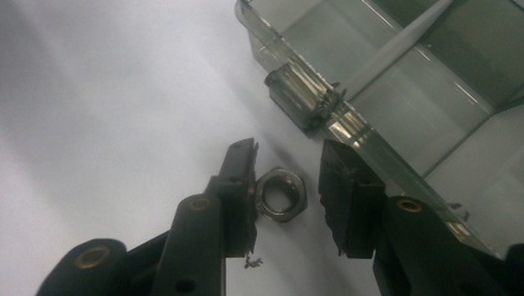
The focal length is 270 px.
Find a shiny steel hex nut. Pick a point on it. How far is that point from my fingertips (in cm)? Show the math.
Where the fingertips would meet: pixel (282, 163), depth ≈ 11.2 cm
Shiny steel hex nut: pixel (281, 180), depth ≈ 11.0 cm
Forward = object depth - fingertip depth = 11.0 - 11.2 = -0.2 cm
Right of the fingertips ≈ -0.1 cm
Down from the fingertips ≈ 0.7 cm
Distance = sqrt(forward^2 + right^2 + down^2) = sqrt((-0.2)^2 + (-0.1)^2 + 0.7^2) = 0.7 cm
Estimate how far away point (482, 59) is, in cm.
11.1
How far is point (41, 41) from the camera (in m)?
0.141
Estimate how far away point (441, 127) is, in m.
0.119
